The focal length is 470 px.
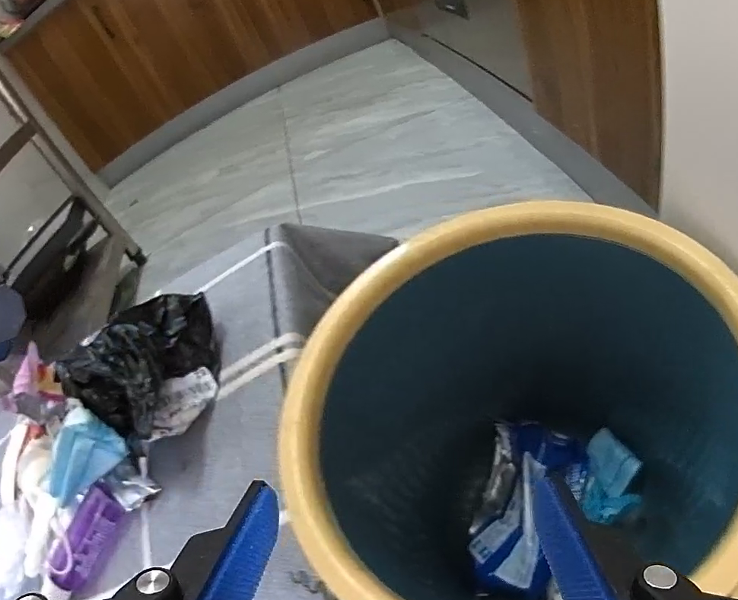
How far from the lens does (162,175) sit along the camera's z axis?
1416mm

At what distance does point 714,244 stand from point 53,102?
6.240 ft

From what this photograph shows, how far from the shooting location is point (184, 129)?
157.3 cm

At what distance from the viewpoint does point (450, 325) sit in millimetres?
318

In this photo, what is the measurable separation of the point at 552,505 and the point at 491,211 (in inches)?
8.63

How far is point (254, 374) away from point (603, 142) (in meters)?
0.474

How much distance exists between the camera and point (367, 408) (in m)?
0.290

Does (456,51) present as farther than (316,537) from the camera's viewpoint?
Yes

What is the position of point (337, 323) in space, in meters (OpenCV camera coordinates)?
(-0.018, 0.013, 0.272)

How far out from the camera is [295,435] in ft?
0.747

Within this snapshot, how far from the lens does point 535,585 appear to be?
30.6 cm

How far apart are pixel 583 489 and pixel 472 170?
0.585 m

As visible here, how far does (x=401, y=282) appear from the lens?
288 millimetres

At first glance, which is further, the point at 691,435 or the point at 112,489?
the point at 112,489

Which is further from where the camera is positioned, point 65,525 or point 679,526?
point 65,525

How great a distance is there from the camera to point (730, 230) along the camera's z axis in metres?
0.200

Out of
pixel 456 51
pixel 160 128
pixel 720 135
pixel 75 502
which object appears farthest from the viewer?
pixel 160 128

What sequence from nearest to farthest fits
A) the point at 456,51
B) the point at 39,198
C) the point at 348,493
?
1. the point at 348,493
2. the point at 456,51
3. the point at 39,198

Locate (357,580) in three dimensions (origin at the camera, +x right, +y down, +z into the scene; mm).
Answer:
(-7, 115, 168)

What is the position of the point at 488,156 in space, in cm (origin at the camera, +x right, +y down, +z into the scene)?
(20.8, -26.2, 79.5)

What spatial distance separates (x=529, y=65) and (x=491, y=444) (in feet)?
1.733

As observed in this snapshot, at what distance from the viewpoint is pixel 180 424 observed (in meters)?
0.289

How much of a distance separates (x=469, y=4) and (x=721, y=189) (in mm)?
672
